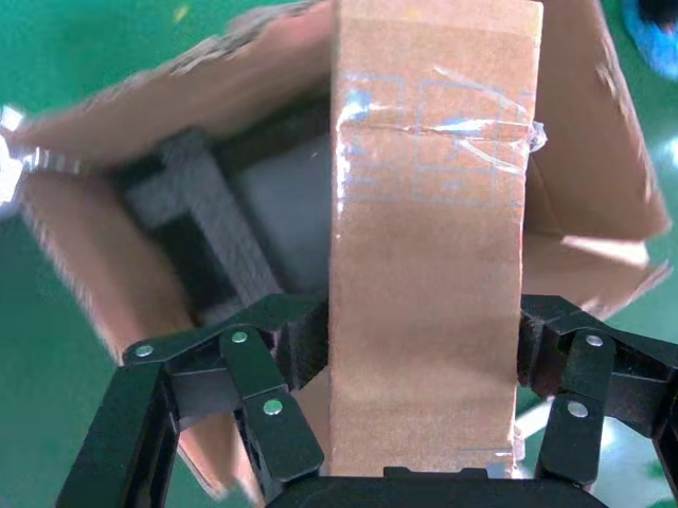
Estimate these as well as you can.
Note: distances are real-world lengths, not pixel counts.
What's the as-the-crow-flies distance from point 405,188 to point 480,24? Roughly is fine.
5 centimeters

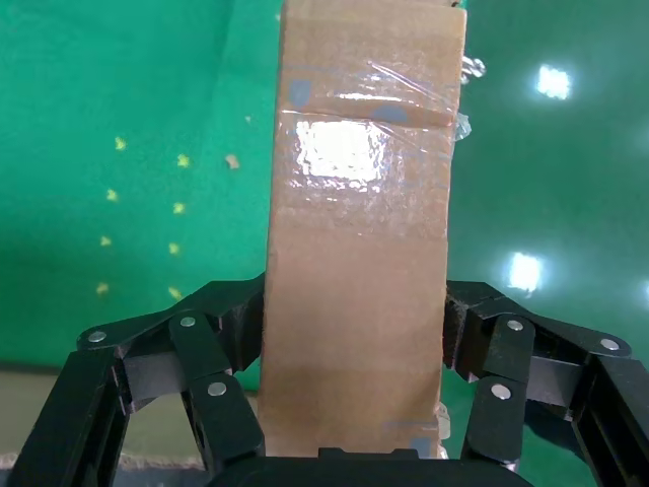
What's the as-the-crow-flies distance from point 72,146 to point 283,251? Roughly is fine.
45 centimeters

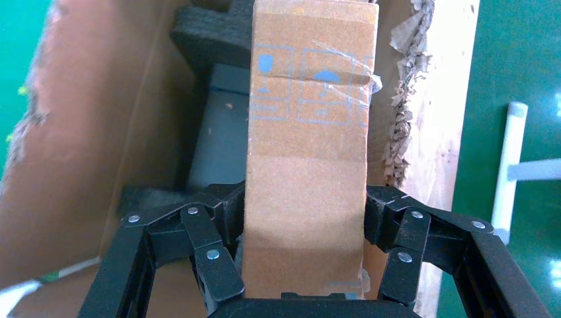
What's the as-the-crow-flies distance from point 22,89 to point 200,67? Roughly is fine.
28 centimeters

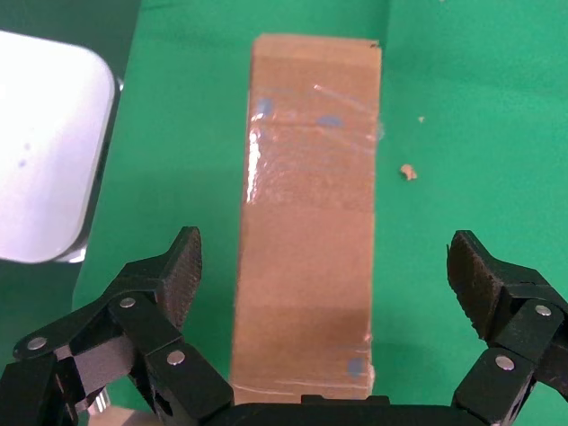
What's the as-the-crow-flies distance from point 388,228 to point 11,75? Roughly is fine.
48 centimeters

